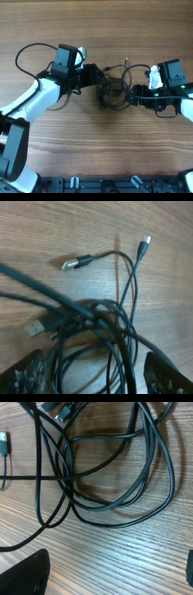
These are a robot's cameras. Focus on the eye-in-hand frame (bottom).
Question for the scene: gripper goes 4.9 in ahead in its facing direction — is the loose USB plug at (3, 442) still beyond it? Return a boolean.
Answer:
true
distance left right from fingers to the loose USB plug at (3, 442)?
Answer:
left by 165 mm
